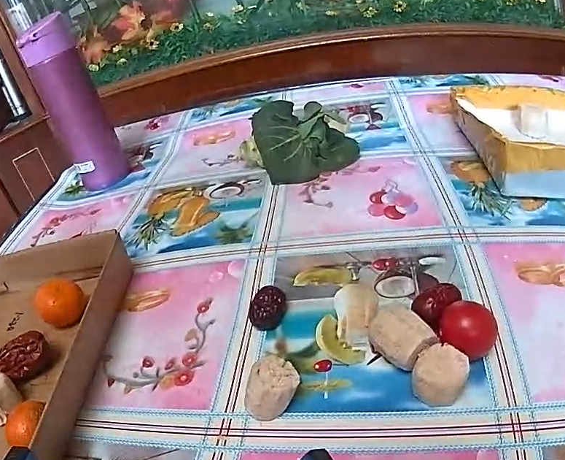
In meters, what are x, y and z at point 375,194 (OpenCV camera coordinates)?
(0.077, -0.031, 0.368)

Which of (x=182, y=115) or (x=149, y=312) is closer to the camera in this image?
(x=149, y=312)

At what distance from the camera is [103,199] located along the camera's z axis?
0.48 meters

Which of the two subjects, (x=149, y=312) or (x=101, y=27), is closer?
(x=149, y=312)

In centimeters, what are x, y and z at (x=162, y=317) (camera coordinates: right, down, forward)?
(-7.9, 5.8, 28.4)

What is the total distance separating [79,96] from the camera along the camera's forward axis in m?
0.46

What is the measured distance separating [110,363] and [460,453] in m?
0.21

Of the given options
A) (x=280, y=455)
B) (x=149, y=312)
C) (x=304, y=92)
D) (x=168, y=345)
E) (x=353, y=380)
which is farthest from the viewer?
(x=304, y=92)

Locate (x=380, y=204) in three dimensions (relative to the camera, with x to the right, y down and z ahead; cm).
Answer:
(7.9, -2.3, 35.4)

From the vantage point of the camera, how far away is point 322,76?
1.26m

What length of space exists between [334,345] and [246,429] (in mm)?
69

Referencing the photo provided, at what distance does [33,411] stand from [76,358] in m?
0.04

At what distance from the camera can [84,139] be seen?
481mm

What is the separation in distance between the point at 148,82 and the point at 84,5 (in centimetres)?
36.0

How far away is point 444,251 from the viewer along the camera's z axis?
290mm

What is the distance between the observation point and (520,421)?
179 mm

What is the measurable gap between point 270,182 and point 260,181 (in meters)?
0.01

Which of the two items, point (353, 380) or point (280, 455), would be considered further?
point (353, 380)

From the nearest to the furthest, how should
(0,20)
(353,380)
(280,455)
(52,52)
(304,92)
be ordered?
(280,455) < (353,380) < (52,52) < (304,92) < (0,20)

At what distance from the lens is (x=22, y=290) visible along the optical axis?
342 mm

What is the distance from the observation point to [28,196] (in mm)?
1403

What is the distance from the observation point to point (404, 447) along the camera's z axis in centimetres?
18.0

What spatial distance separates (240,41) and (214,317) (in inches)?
46.71
